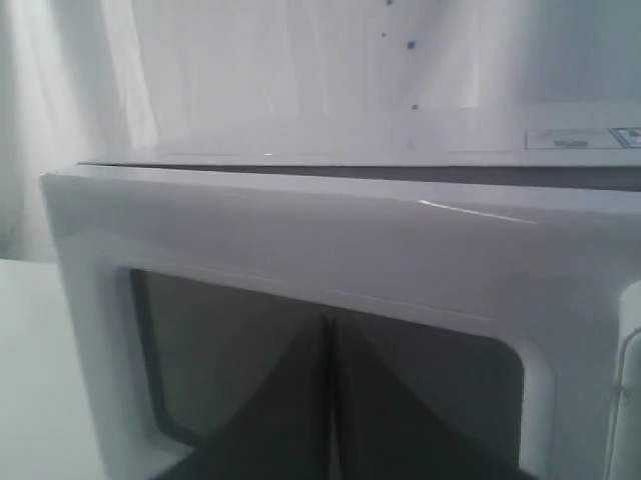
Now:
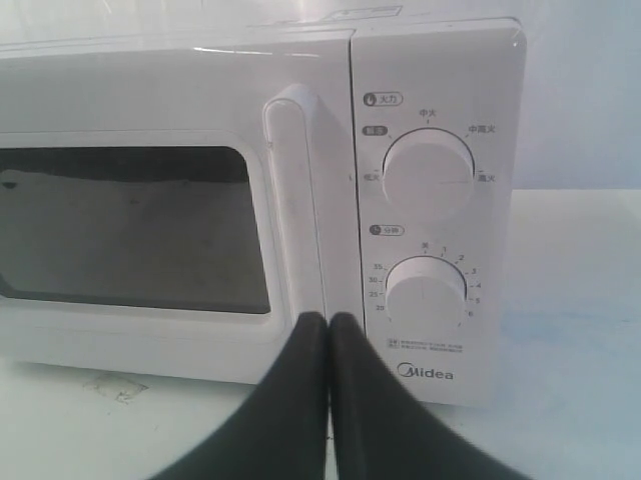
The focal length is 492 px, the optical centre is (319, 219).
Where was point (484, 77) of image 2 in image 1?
out of view
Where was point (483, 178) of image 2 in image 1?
out of view
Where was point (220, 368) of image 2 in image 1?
out of view
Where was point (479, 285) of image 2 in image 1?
out of view
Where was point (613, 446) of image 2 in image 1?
out of view
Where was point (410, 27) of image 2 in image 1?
out of view
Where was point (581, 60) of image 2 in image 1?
out of view
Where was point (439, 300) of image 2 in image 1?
out of view
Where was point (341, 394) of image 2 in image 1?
on the gripper
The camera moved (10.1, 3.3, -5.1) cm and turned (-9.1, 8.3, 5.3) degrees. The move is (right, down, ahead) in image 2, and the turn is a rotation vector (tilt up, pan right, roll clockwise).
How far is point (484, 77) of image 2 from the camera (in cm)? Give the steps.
In image 1: out of view, so can't triangulate
Depth by eye ≈ 22.5 cm
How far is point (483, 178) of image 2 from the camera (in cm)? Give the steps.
In image 1: out of view, so can't triangulate
Depth by eye ≈ 24.9 cm
